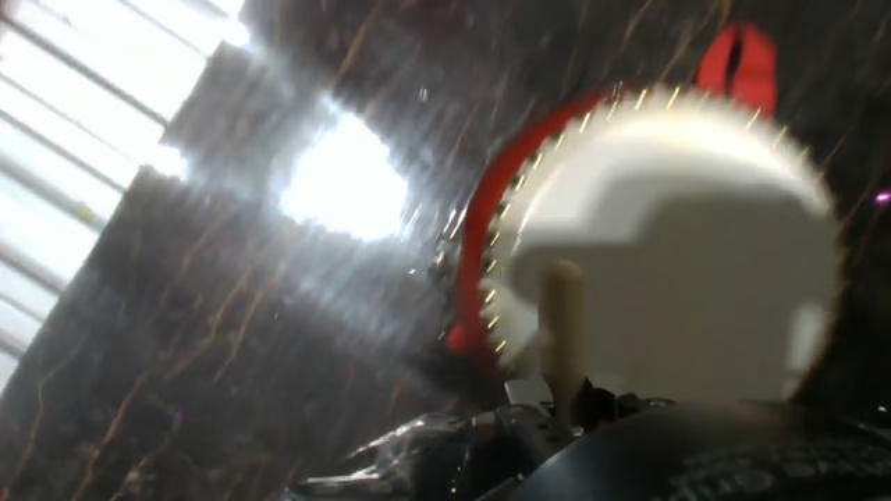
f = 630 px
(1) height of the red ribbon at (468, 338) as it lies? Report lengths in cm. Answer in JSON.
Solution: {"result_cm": 9.2}
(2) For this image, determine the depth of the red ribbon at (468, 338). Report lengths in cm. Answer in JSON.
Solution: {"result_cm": 31.6}
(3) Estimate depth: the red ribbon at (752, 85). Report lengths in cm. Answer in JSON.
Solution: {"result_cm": 37.7}
